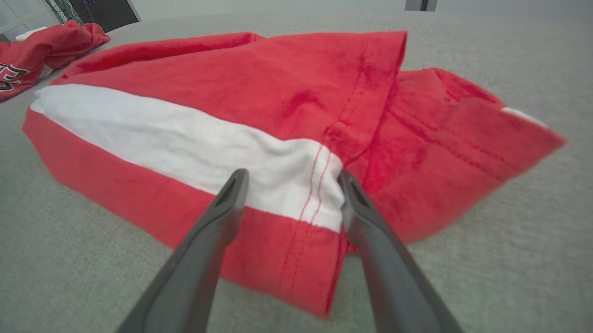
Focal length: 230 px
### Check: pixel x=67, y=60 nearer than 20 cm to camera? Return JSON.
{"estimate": false}

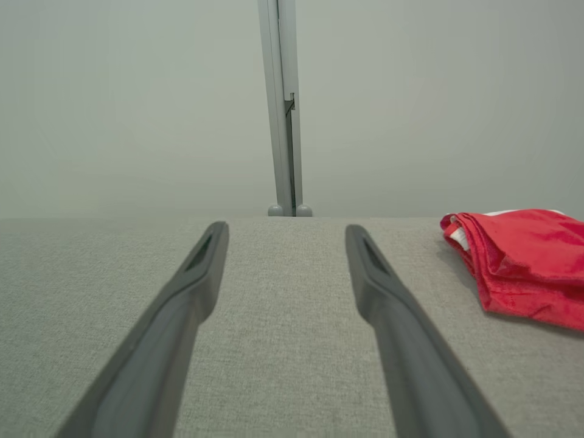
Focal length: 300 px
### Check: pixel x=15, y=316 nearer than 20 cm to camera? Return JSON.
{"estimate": false}

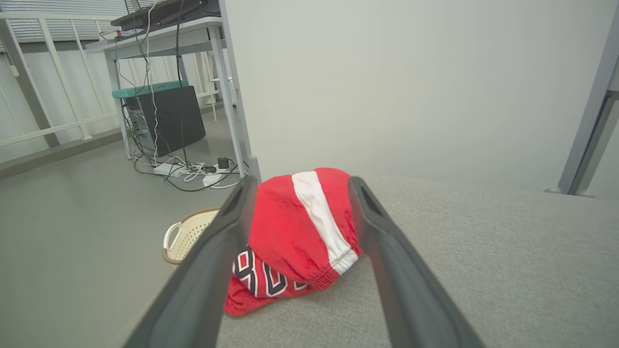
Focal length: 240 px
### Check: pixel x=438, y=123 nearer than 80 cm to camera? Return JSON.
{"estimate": true}

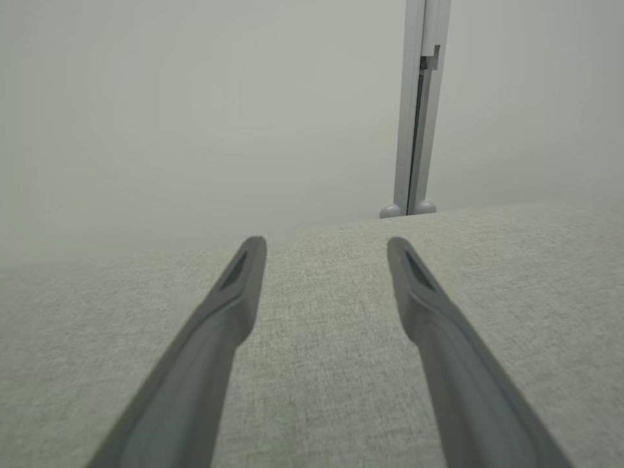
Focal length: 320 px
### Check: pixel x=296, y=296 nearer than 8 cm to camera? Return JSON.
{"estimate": false}

